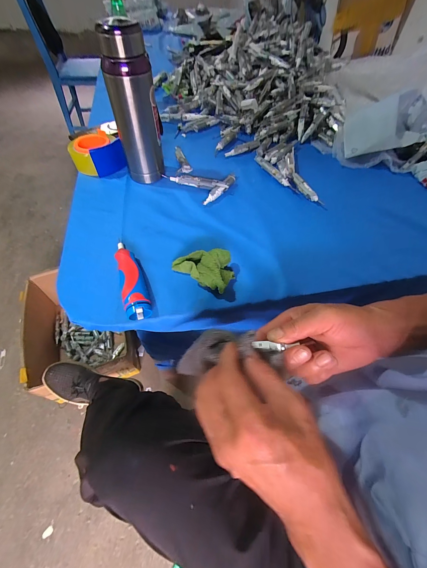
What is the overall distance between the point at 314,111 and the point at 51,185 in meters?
1.520

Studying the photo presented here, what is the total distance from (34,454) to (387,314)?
40.74 inches

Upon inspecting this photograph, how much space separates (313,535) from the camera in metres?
0.171

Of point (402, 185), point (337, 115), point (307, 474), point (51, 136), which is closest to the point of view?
point (307, 474)

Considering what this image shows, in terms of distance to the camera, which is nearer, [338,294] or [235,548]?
[235,548]

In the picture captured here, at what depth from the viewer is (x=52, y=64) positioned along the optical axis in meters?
1.470

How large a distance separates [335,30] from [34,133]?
1.931 m

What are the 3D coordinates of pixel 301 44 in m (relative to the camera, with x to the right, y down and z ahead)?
(0.250, -0.681, 0.681)

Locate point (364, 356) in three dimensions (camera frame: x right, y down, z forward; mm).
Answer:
(166, 80, 265)

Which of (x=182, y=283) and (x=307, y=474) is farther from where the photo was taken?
(x=182, y=283)

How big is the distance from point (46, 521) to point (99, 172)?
949mm

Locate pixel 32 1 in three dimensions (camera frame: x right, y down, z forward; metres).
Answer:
(-0.977, -1.530, 1.299)

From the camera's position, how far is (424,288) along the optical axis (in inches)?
16.19

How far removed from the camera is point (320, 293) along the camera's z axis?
0.386 m

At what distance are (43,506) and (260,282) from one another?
898mm

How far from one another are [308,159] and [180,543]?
0.721 metres

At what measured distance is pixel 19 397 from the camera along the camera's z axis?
84.1 centimetres

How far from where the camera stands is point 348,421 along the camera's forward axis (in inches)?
10.66

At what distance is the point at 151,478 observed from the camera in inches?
10.04

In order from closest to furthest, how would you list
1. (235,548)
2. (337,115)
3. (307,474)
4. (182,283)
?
(307,474)
(235,548)
(182,283)
(337,115)

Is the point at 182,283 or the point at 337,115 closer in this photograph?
the point at 182,283

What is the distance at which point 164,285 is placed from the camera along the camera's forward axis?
0.381 metres

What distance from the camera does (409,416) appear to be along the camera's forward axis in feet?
0.815
